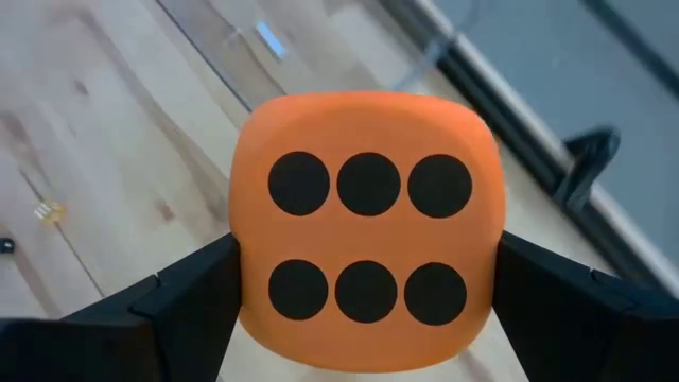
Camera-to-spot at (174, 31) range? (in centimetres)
32.9 cm.
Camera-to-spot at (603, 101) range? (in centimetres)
118.6 cm.
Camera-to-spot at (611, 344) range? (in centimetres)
6.2 cm.
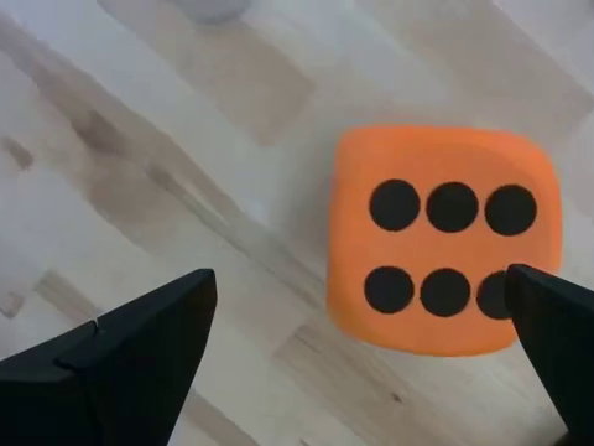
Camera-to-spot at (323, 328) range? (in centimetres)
22.2 cm.
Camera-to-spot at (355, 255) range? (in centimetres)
13.4 cm.
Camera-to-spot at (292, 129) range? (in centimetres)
21.2 cm.
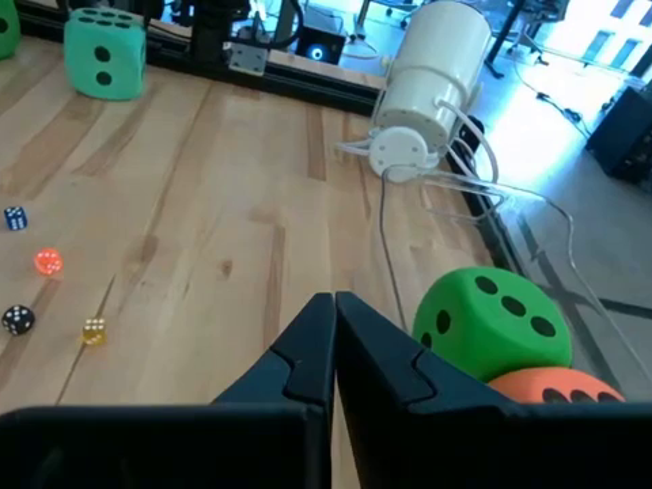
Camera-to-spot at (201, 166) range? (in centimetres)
46.6 cm.
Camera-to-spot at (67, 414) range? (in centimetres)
3.5 cm.
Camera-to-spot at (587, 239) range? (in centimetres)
237.2 cm.
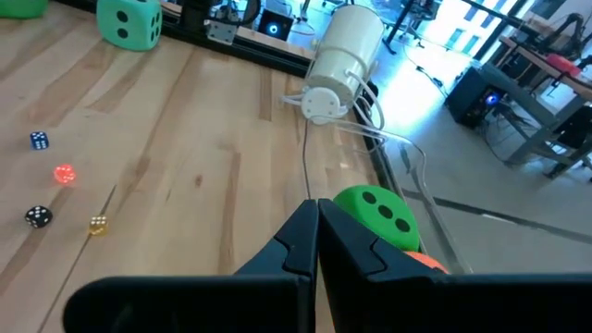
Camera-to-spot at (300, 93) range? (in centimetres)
62.0 cm.
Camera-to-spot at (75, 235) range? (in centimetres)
27.2 cm.
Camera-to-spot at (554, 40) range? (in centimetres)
315.1 cm.
